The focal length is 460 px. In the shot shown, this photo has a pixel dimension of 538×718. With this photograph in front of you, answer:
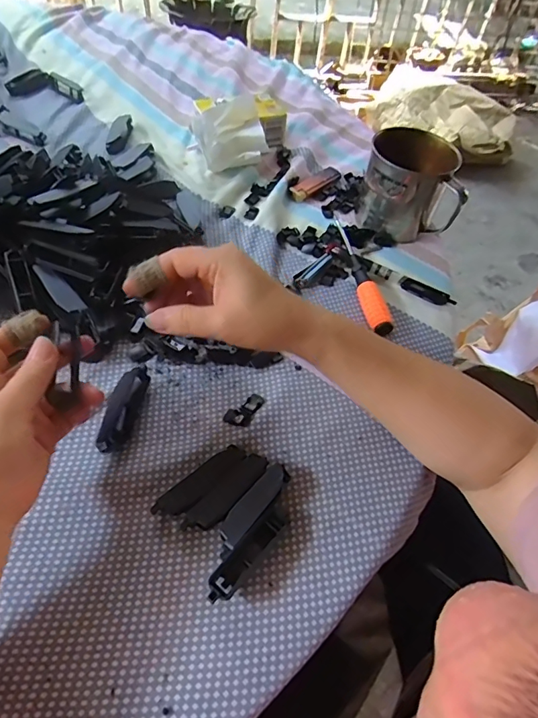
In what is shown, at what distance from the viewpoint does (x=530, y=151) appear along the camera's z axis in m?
2.360

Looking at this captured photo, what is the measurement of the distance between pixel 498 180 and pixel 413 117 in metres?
0.529

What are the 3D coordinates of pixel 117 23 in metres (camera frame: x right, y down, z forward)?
(-0.268, -0.594, 0.821)

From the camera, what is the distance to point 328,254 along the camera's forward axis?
1.641ft

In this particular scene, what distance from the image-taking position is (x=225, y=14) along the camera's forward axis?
2176 millimetres

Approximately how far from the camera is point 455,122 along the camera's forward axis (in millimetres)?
2281

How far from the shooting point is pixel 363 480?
0.355 m

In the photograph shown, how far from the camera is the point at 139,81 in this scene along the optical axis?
69.8 cm

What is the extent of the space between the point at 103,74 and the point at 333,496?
706 mm

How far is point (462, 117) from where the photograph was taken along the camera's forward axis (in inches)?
88.83

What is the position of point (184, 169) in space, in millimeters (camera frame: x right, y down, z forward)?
(-105, -234, 572)

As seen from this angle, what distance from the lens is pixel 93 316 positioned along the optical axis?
0.395 m

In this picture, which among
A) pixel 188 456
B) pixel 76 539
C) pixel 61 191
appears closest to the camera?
pixel 76 539

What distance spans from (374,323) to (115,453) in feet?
0.838

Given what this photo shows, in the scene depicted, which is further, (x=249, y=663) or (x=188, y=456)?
(x=188, y=456)

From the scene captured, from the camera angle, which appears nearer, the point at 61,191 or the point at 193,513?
the point at 193,513

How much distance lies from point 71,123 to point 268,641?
0.634 metres

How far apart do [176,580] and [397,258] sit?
389 mm

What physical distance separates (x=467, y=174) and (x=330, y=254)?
2.200 metres

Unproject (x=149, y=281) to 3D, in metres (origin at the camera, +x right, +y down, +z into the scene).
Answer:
(-0.079, -0.052, 0.309)

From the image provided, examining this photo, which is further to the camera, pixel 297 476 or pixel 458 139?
pixel 458 139

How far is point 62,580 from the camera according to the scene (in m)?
0.294

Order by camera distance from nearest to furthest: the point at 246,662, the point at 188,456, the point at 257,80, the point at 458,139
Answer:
the point at 246,662, the point at 188,456, the point at 257,80, the point at 458,139
